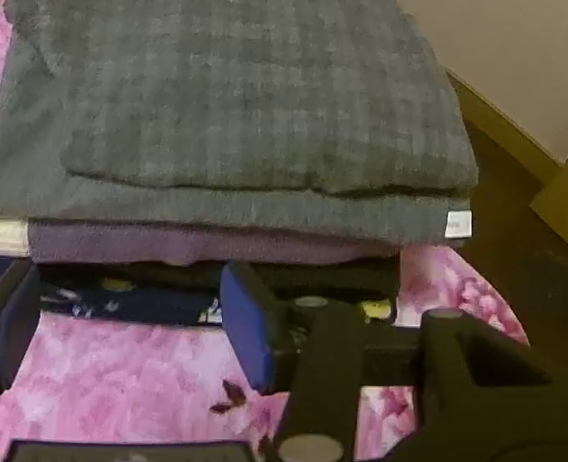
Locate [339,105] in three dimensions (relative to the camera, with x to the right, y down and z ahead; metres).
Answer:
(0.033, -0.072, 0.358)

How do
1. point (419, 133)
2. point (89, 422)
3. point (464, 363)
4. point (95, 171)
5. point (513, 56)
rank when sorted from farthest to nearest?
point (513, 56)
point (89, 422)
point (419, 133)
point (95, 171)
point (464, 363)

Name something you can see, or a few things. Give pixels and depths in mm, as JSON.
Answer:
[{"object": "grey-green checked garment", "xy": [226, 60], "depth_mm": 355}, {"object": "white label", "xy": [458, 224], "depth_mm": 391}]

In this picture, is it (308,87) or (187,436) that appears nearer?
(308,87)

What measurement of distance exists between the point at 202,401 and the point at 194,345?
46mm

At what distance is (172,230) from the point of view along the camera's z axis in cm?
35.8

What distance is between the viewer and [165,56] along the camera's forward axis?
34.7 cm

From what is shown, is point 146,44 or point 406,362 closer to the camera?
point 406,362

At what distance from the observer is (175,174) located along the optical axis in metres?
0.333

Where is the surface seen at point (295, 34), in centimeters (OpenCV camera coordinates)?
(1.0, -12.3, 38.0)

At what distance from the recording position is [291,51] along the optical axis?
0.370 metres

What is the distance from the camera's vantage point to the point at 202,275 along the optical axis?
0.422 m

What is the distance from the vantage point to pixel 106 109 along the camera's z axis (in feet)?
1.100

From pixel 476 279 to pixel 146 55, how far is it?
39.3 centimetres

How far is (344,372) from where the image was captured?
8.5 centimetres

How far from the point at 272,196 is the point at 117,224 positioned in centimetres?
9.2

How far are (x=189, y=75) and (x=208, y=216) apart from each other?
8.2 cm

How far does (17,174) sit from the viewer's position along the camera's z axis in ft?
1.067
